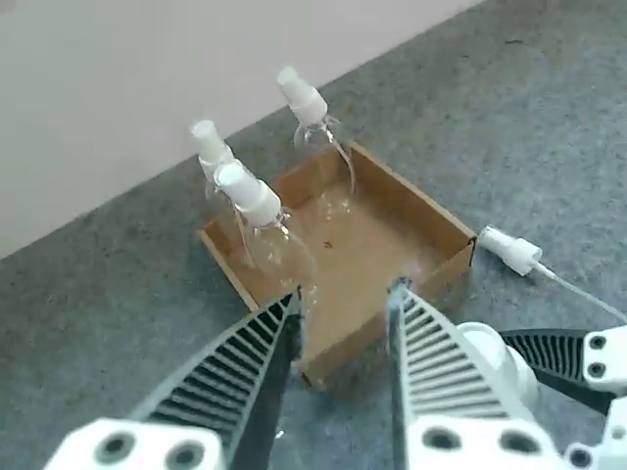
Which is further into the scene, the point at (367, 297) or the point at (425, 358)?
point at (367, 297)
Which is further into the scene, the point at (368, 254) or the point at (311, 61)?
point at (311, 61)
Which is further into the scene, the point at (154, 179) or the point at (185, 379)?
point at (154, 179)
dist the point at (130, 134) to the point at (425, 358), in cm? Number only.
41.7
